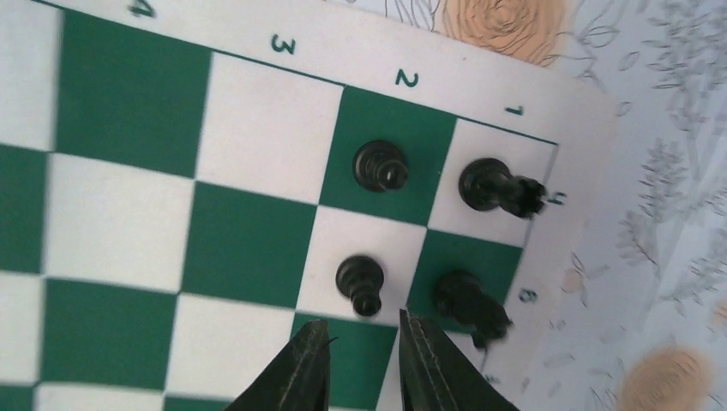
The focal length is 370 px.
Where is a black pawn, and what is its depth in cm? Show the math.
Pixel: (360, 282)
Endpoints: (360, 255), (360, 315)
Size in the image = 315 - 255 = 60 px
Real size ≈ 1.9 cm
Depth = focal length · real size / size in the image = 370 · 1.9 / 60 = 11.7 cm
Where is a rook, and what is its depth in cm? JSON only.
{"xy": [498, 187], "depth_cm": 10.8}
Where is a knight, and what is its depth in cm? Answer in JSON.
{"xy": [467, 305], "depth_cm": 11.2}
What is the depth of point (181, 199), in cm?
10.9
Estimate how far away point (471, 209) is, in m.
0.12
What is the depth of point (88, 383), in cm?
11.7
